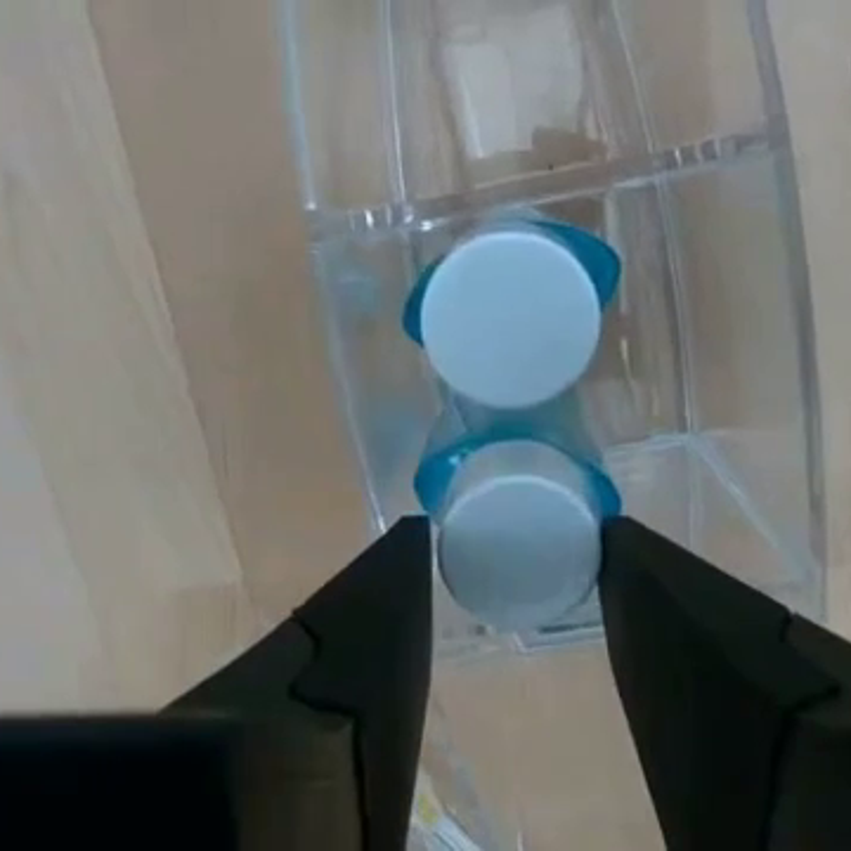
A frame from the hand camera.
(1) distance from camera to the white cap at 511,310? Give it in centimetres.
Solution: 9.6 cm.
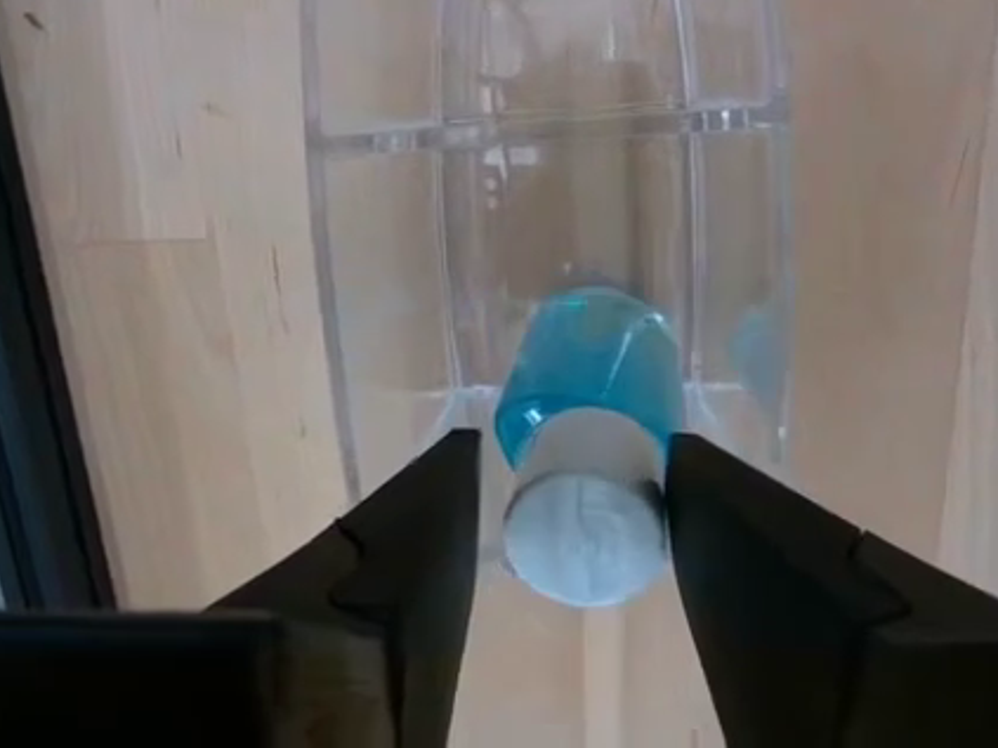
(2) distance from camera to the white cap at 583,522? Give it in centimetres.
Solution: 9.6 cm.
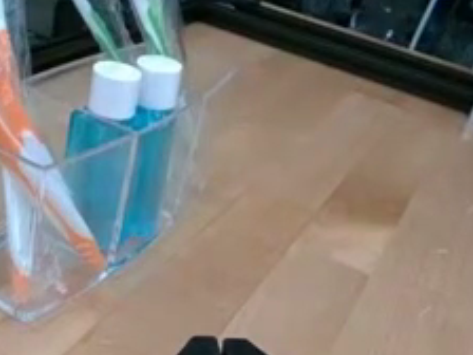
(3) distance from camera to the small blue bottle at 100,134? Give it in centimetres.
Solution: 31.3 cm.
